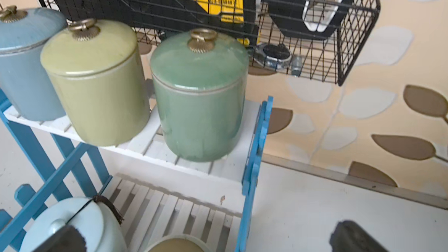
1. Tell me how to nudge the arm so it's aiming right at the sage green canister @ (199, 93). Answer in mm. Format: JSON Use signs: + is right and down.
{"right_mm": -4, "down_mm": -5}
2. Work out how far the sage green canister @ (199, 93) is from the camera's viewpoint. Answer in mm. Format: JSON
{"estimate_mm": 187}
